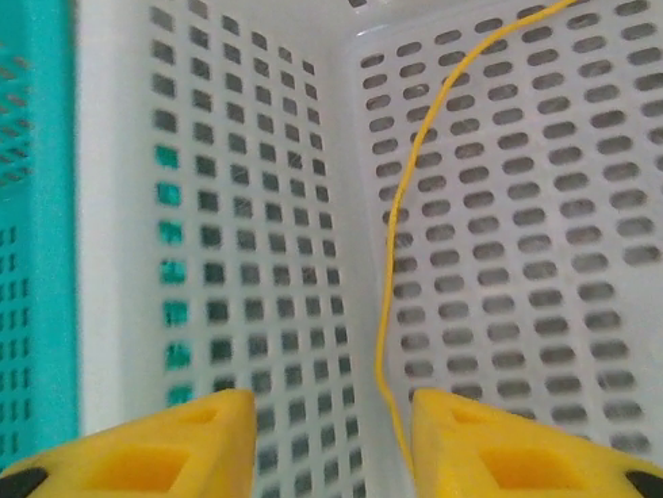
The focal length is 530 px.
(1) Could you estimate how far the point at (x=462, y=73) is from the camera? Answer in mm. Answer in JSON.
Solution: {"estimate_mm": 197}
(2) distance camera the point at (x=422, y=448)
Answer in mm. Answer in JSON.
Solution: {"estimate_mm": 85}
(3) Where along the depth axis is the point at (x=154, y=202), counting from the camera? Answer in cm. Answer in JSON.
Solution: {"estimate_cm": 13.2}
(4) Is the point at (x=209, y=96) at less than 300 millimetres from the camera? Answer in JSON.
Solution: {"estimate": true}
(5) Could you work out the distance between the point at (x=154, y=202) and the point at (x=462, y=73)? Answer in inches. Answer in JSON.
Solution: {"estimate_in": 5.0}
